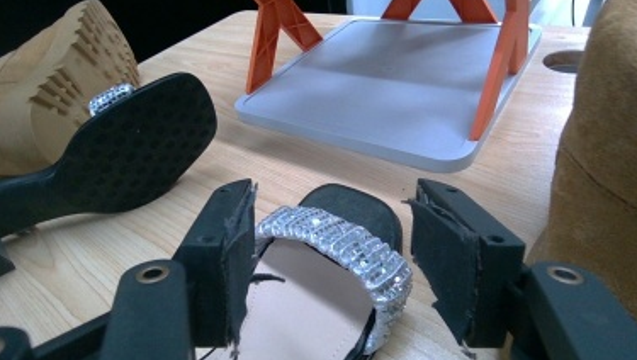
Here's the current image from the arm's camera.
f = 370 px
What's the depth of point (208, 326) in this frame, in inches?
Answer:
around 2.9 in
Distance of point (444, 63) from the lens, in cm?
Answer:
around 38.3 cm
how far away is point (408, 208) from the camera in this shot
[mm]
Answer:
around 256 mm
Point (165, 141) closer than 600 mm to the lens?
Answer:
yes
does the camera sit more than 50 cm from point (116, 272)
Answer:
no
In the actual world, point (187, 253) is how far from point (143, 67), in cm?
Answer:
around 56.8 cm
